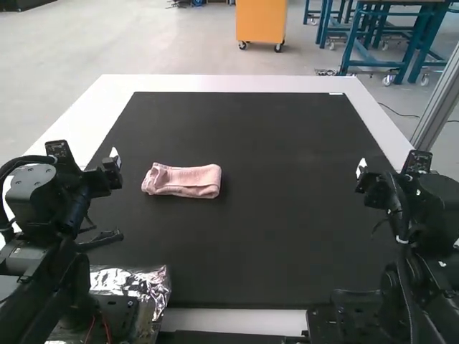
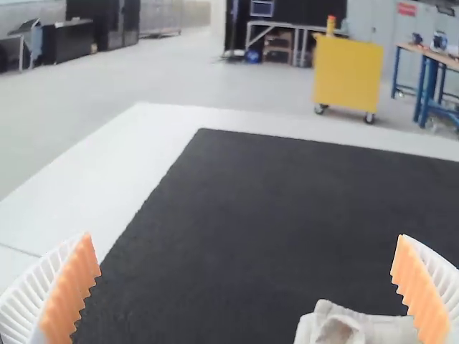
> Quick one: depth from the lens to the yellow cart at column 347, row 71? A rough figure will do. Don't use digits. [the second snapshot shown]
eleven feet
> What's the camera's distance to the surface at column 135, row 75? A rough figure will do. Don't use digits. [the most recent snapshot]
sixteen feet
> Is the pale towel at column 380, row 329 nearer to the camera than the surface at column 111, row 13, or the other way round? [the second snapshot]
the pale towel at column 380, row 329
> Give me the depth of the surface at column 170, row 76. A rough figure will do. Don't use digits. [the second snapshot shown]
sixteen feet
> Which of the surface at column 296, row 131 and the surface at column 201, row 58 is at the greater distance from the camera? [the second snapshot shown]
the surface at column 201, row 58
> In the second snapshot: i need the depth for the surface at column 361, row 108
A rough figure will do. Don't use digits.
twelve feet
